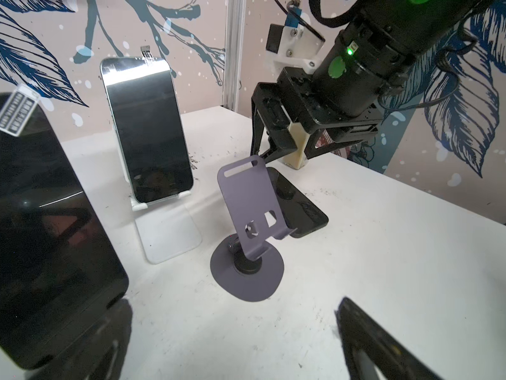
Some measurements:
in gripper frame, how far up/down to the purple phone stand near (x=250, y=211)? 0.9 inches down
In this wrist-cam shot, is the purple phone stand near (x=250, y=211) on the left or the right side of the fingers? Right
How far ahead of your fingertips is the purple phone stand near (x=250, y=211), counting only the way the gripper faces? 4.3 inches
